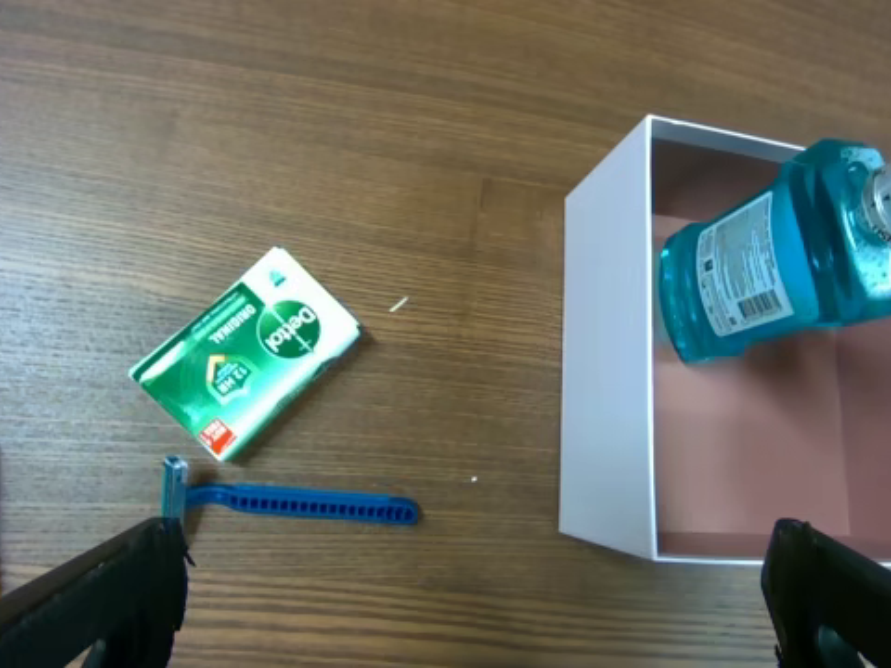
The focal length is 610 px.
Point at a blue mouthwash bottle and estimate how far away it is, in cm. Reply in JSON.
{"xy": [793, 266], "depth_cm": 25.4}
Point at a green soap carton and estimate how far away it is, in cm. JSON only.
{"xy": [240, 362], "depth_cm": 26.5}
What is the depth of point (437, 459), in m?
0.306
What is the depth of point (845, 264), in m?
0.231
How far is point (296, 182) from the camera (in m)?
0.317
